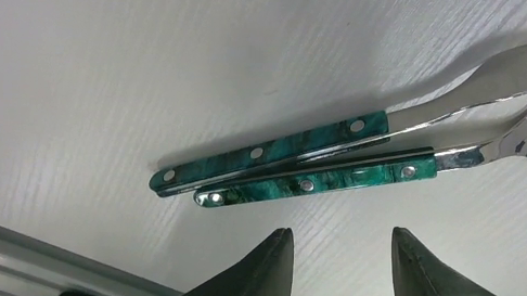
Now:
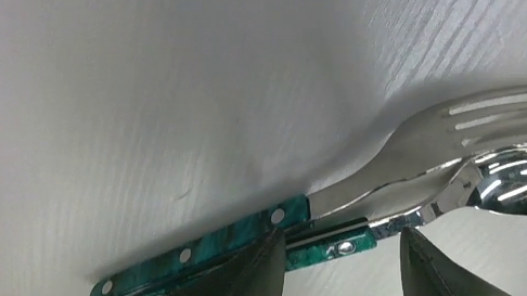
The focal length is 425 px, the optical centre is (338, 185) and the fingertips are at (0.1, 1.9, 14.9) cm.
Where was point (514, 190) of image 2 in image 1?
out of view
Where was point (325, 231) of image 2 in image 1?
[392, 154]
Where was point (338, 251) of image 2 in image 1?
[401, 174]
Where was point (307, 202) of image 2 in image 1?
[386, 118]
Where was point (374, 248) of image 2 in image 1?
[434, 178]
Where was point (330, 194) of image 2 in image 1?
[409, 114]
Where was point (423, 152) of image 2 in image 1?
[509, 82]
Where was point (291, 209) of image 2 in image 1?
[371, 122]
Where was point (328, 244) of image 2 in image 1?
[393, 165]
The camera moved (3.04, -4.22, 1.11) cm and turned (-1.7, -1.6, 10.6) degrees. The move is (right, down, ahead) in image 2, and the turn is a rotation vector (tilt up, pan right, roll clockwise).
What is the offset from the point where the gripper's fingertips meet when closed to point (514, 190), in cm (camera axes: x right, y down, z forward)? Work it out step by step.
In image 1: out of view, so can't triangulate
Estimated depth ≈ 14.9 cm
Right of the camera = (x − centre x) × depth ÷ focal length = (514 − 338) × 14.9 ÷ 425 = 6.2 cm
Down from the camera = (y − centre y) × depth ÷ focal length = (190 − 185) × 14.9 ÷ 425 = 0.2 cm
From the fingertips = (right, down, depth) − fingertips = (6.2, 0.2, 14.9) − (0.1, 1.9, 14.9) = (6.1, -1.7, 0.0) cm
Between the fingers? no
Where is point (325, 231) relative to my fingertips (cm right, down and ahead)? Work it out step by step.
In image 1: (392, 154)
Lens distortion: small
With the camera's turn undone = (392, 154) rotated by (1.7, 1.6, -10.6) degrees = (396, 131)
Disparity in y = 131 − 231 = -100 px
Pixels from centre = 131 − 185 = -54 px
Depth = (focal length × move down − pixels from centre × move ahead) ÷ disparity = (425 × (-4.22) − (-54) × 1.11) ÷ (-100) = (-1793.5 − (-59.94)) ÷ (-100) = -1733.56 ÷ (-100) = 17.3 cm
Right of the camera = (x − centre x) × depth ÷ focal length = (325 − 338) × 17.3 ÷ 425 = -0.5 cm
Down from the camera = (y − centre y) × depth ÷ focal length = (231 − 185) × 17.3 ÷ 425 = 1.9 cm
From the fingertips = (right, down, depth) − fingertips = (-0.5, 1.9, 17.3) − (0.1, 1.9, 14.9) = (-0.6, 0.0, 2.4) cm
Between the fingers? no
